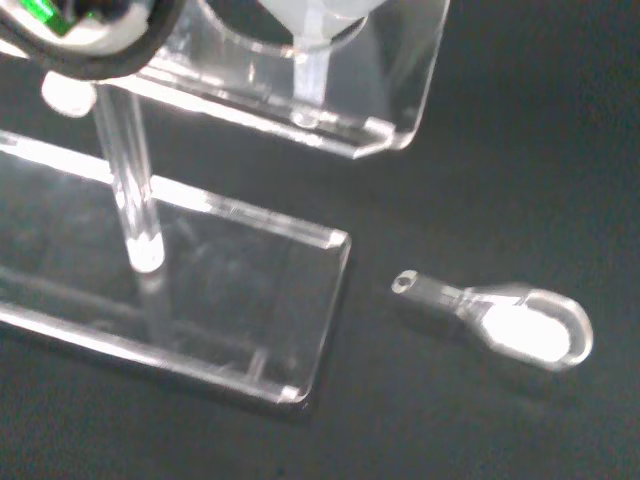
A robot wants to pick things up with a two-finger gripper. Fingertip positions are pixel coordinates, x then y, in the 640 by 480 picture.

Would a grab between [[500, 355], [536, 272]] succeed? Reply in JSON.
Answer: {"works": true}

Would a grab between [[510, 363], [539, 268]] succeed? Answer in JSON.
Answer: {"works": true}

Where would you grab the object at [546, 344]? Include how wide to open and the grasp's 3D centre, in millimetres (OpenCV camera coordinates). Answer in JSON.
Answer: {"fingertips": [[502, 368], [560, 269]], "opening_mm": 75, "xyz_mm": [114, 41, 333]}

